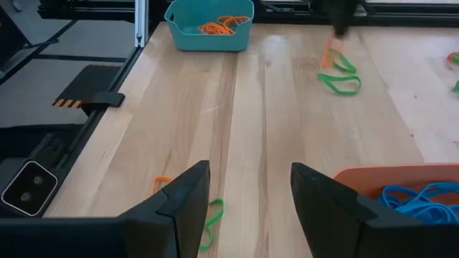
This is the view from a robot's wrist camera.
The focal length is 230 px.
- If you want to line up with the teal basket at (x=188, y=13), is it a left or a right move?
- The teal basket at (x=188, y=13)? left.
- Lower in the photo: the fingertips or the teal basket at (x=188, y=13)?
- The fingertips are lower in the photo.
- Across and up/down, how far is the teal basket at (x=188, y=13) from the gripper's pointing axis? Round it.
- You'd move 9 cm left and 11 cm up.
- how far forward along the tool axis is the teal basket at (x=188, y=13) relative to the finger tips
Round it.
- About 42 cm along the axis.
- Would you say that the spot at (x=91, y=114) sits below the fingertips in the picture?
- No.
